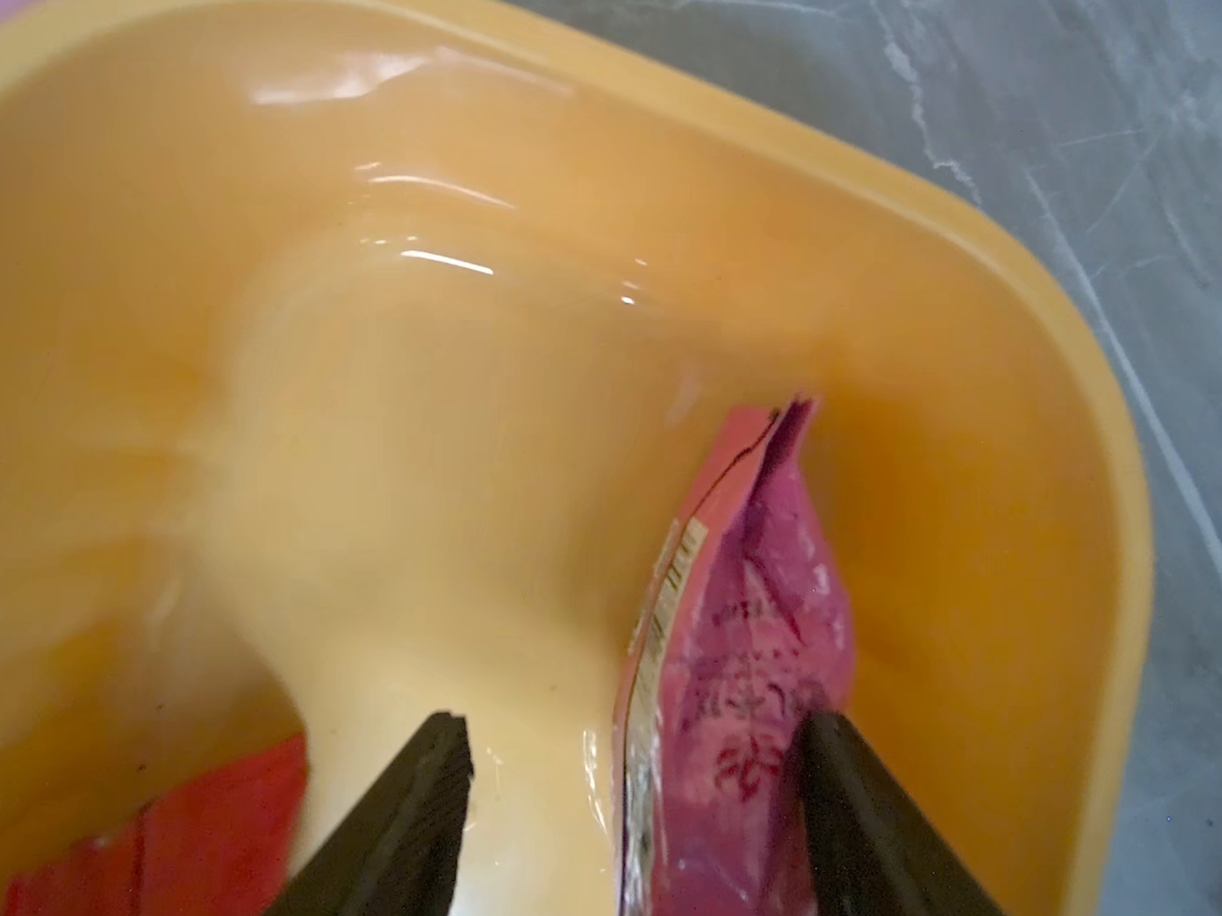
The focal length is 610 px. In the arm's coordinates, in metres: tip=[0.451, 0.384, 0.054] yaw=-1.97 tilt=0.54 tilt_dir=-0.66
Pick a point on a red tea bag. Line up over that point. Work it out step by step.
Red tea bag: pixel (741, 650)
Spot straight below the gripper: (625, 746)
Offset right in the image ≈ 0.015 m
Offset up in the image ≈ 0.017 m
Image right, in the arm's axes = (cos(yaw), sin(yaw)) = (cos(-1.97), sin(-1.97)) = (-0.389, -0.921)
Image up, in the arm's axes = (-sin(yaw), cos(yaw)) = (0.921, -0.389)
Move = offset right × image right + offset up × image up = 0.015 × (-0.389, -0.921) + 0.017 × (0.921, -0.389) = (0.010, -0.020) m
Goal = tip + move = (0.451, 0.384) + (0.010, -0.020) = (0.461, 0.364) m
Length of the move = √(0.010² + (-0.020)²) = 0.022 m
Lined up to begin with (within 0.02 m)? 0.022 ≥ 0.02, so no
